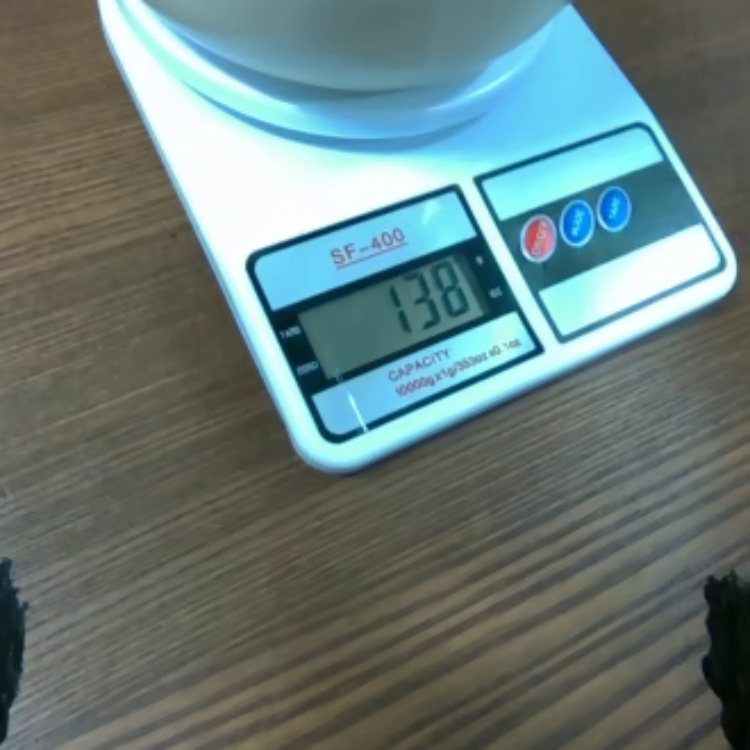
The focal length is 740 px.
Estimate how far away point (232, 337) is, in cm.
20.9
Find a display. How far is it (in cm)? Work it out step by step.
Pixel: (403, 310)
Edges: (313, 348), (474, 279)
Span in the image = √((474 - 313)² + (348 - 279)²) = 175 px
Physical span ≈ 5.0 cm
Depth = focal length × physical span / span in the image = 740 × 5.0 / 175 = 21.1 cm
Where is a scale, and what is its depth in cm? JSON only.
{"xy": [457, 235], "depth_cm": 21.1}
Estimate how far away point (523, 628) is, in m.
0.193
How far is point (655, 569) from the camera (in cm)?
20.6
